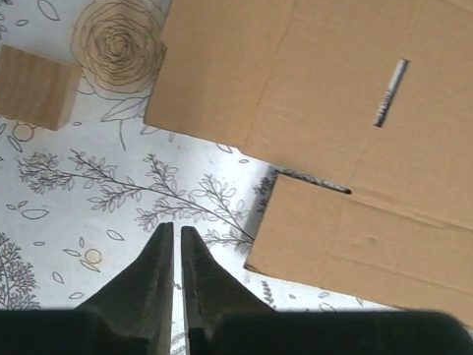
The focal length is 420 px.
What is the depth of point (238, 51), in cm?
17.5
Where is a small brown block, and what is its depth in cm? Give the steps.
Location: (34, 81)
Edges: (24, 121), (42, 57)
Apparent span = sqrt((42 - 24)^2 + (121 - 57)^2) = 66 px
Real span ≈ 2.3 cm
Depth = focal length * real span / apparent span = 420 * 2.3 / 66 = 14.6 cm
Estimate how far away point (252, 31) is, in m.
0.173
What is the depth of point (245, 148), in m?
0.185
